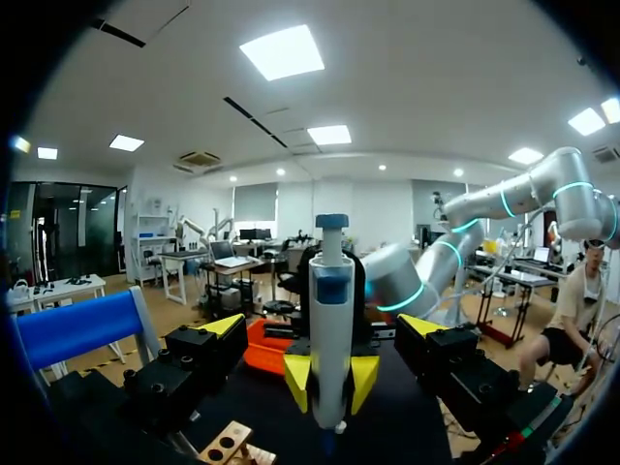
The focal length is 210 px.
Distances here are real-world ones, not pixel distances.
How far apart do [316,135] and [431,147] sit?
2019 millimetres

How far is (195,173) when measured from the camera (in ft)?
14.13

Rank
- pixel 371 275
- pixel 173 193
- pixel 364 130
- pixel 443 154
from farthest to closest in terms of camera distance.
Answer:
pixel 173 193, pixel 443 154, pixel 364 130, pixel 371 275

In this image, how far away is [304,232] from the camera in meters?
5.53

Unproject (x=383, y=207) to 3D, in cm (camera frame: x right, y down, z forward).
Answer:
(163.1, -89.1, 509.3)

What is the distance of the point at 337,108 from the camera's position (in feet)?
7.05

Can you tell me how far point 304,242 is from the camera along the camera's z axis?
15.492 feet

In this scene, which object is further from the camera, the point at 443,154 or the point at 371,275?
the point at 443,154

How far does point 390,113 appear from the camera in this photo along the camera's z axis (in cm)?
212.9

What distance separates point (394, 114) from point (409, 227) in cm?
338.9

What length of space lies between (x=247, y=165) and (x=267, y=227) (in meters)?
2.07

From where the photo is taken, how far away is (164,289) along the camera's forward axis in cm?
303.2

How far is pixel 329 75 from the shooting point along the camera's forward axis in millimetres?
1485

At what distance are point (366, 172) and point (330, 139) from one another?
76.72 inches

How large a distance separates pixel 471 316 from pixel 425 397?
9.004 ft

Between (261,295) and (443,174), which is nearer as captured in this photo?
(261,295)

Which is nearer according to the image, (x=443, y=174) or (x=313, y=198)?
(x=443, y=174)

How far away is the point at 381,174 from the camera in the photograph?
4.76 meters

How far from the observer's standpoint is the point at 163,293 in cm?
283.9

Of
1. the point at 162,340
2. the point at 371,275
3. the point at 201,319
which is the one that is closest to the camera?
the point at 371,275

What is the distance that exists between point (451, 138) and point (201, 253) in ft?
14.55

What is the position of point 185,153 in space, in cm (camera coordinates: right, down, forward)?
(-257.0, -170.1, 305.1)

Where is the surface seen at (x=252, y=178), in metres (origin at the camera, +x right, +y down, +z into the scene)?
(-1.792, -1.690, 5.080)
